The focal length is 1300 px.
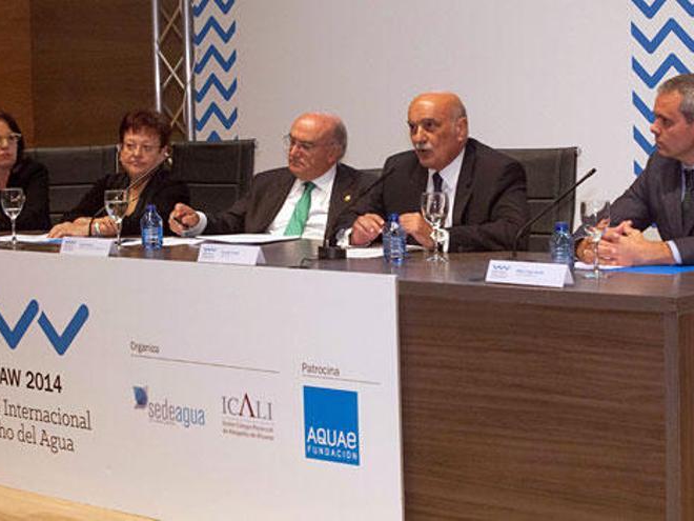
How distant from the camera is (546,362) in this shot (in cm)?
259

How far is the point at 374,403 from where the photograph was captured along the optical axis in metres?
2.83

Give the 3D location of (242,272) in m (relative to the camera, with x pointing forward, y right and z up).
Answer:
(3.08, -0.25, -0.03)

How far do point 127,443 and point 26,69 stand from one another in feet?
12.4

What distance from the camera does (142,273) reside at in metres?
3.29

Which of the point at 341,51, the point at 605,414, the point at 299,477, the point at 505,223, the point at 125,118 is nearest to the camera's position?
the point at 605,414

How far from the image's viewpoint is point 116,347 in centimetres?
336

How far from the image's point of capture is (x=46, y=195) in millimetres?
5015

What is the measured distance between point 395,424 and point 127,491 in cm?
94

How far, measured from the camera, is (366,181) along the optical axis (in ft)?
14.1

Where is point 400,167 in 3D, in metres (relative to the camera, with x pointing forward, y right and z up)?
(3.99, 0.16, 0.28)

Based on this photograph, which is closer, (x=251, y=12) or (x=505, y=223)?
(x=505, y=223)

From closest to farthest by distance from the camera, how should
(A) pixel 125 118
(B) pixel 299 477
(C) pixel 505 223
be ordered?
(B) pixel 299 477
(C) pixel 505 223
(A) pixel 125 118

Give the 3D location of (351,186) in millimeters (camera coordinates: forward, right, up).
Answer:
(4321, 16, 244)

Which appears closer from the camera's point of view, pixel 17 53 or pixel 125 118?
pixel 125 118

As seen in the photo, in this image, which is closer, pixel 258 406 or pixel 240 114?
pixel 258 406

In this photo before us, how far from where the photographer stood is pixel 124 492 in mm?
3412

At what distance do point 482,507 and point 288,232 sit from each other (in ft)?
6.22

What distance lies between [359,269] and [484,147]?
1.10 metres

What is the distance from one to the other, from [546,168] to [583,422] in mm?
1592

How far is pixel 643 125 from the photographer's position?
5.15 metres

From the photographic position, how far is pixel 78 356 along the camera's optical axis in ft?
11.4

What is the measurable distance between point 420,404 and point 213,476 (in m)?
0.67
